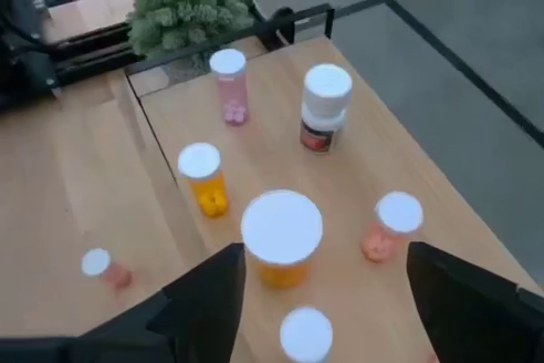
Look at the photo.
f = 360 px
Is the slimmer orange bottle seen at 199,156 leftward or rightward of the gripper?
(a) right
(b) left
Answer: (b)
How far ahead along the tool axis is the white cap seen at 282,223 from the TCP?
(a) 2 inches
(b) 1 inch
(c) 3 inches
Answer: (c)
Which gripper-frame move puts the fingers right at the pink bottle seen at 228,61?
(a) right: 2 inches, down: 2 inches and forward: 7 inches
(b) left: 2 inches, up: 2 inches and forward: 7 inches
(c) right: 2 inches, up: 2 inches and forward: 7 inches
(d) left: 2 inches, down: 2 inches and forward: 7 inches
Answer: (b)
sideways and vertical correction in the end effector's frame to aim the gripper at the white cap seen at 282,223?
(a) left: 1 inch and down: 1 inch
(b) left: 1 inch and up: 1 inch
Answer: (a)
